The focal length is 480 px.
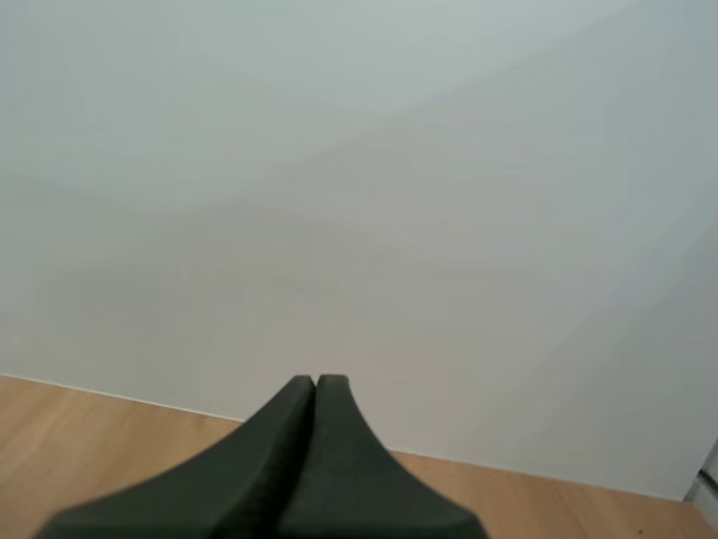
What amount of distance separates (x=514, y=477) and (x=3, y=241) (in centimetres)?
54.9

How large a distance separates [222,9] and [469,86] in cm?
20.2

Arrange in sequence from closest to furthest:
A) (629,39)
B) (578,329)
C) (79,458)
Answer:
(629,39)
(79,458)
(578,329)

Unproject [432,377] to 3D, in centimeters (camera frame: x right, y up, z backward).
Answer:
(7.4, -10.7, -47.0)

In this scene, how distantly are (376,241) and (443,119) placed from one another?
11.9cm

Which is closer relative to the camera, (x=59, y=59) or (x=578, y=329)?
(x=59, y=59)

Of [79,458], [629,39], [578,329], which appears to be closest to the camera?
[629,39]

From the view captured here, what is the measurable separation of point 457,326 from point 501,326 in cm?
4.2

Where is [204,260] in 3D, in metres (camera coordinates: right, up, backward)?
(-0.140, 0.008, -0.433)

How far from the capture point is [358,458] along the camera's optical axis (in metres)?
0.075

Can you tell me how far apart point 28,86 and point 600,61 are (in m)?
0.462

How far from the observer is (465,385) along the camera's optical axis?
1.550ft

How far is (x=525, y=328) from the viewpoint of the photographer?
17.75 inches

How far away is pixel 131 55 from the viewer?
1.231 ft

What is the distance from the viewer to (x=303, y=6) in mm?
364

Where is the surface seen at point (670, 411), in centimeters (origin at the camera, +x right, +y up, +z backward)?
(32.5, -14.8, -48.0)

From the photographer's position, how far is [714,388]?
1.543 feet

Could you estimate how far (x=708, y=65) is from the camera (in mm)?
370

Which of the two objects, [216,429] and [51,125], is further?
[216,429]

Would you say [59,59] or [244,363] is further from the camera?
[244,363]

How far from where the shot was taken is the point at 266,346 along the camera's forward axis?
0.462 m

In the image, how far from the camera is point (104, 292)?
17.57 inches

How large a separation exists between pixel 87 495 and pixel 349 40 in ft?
1.361
